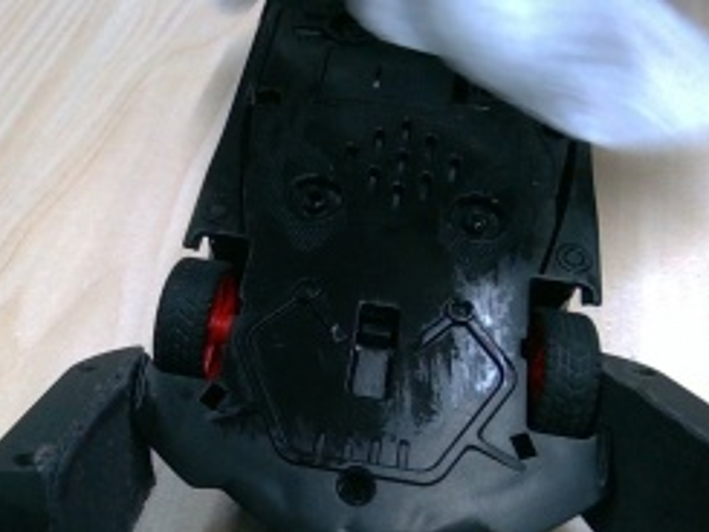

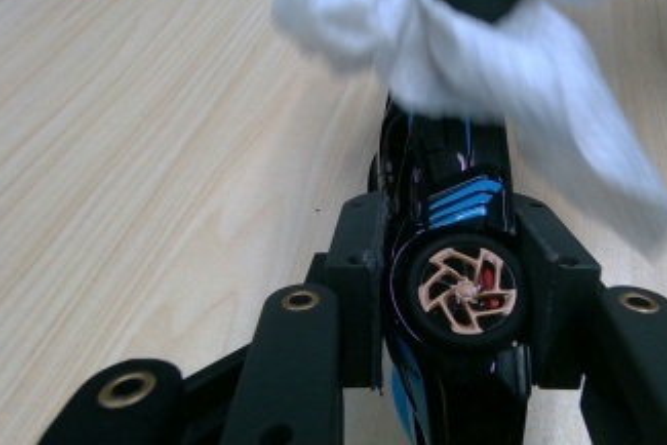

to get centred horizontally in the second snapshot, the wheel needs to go left.
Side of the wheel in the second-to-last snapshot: left.
